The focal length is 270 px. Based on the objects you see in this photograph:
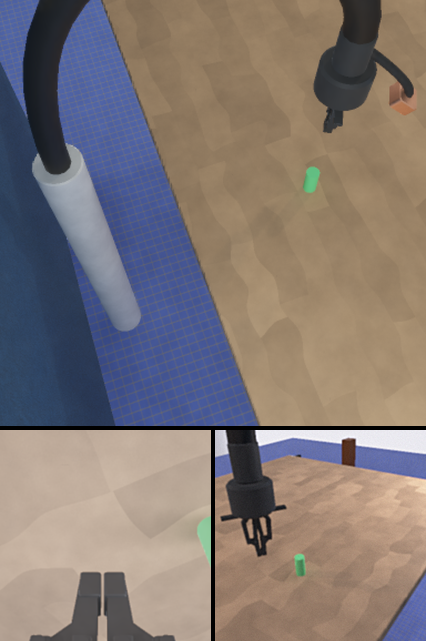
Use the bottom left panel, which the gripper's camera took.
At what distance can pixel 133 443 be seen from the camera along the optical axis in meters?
0.154

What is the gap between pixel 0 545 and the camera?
0.202 metres

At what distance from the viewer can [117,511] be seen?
18.3cm

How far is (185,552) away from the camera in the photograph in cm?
20.3

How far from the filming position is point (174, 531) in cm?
19.1

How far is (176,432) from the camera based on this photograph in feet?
0.488

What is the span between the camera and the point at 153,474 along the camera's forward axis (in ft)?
0.543

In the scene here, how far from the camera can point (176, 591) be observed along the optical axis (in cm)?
22.9
